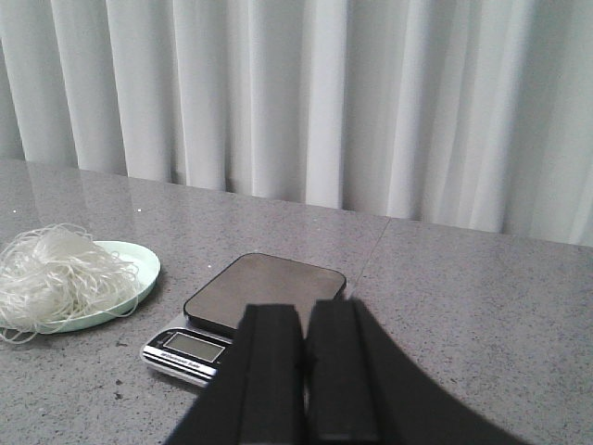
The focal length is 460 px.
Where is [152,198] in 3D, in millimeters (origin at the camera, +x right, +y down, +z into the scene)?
(-259, -24, 839)

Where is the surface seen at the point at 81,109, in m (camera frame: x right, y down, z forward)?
(-0.441, -0.211, 0.953)

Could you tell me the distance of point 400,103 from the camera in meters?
0.706

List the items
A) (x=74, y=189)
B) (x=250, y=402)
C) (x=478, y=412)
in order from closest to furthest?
(x=250, y=402)
(x=478, y=412)
(x=74, y=189)

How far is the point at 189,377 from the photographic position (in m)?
0.394

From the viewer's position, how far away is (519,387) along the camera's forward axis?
41.4 cm

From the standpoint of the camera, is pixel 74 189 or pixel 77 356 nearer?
pixel 77 356

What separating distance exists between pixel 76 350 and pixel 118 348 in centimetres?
3.9

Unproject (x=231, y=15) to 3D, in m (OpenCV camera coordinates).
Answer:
(-0.107, -0.337, 0.789)

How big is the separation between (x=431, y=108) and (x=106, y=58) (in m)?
0.641

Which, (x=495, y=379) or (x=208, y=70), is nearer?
(x=495, y=379)

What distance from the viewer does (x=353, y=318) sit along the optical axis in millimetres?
102

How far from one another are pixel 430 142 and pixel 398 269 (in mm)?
241

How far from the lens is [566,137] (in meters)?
0.662

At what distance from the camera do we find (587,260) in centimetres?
63.3

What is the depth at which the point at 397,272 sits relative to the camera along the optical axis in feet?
1.973

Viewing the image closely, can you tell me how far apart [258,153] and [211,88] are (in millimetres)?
145

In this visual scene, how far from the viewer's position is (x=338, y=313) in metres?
0.104

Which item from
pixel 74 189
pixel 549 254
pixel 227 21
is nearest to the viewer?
pixel 549 254

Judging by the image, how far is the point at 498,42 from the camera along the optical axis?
25.35 inches

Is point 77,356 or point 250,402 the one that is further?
point 77,356

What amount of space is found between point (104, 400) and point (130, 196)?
1.683 ft

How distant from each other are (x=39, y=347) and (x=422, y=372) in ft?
1.574
